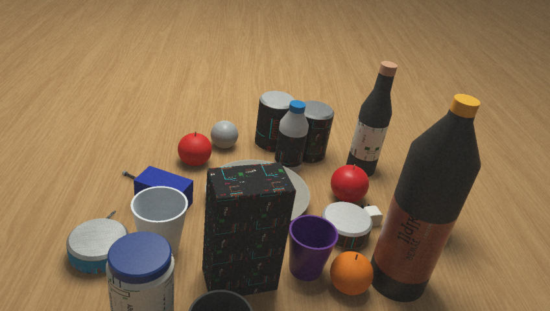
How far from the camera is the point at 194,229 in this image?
745 millimetres

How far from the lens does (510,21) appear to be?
6.882ft

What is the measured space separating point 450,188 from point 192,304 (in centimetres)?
33.5

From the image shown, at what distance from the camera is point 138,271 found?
1.605 ft

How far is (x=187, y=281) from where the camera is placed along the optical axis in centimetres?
65.8

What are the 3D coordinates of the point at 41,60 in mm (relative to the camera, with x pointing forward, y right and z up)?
(1181, -600, 244)

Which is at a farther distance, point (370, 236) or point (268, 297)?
point (370, 236)

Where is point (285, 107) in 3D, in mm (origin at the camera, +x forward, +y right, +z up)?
(903, 21, 94)

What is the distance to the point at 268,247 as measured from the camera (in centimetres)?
60.6

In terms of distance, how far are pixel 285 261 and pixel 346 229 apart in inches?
4.41

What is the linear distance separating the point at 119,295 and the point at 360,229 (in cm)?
39.3

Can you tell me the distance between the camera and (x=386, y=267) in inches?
25.89

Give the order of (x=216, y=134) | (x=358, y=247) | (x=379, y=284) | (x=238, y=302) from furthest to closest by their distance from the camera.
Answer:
1. (x=216, y=134)
2. (x=358, y=247)
3. (x=379, y=284)
4. (x=238, y=302)

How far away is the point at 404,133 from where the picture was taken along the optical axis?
1101mm

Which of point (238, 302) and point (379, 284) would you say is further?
point (379, 284)

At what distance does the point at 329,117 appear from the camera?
2.926ft

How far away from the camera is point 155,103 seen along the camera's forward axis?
106.9cm

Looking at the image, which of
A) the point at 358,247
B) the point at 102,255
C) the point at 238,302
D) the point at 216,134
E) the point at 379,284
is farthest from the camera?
the point at 216,134

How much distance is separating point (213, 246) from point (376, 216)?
331 millimetres

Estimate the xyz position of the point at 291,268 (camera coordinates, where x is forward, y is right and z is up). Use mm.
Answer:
(687, 25, -169)

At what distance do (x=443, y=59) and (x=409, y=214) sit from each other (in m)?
1.123

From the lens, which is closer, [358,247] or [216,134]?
[358,247]

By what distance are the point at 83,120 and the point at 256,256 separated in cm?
56.5
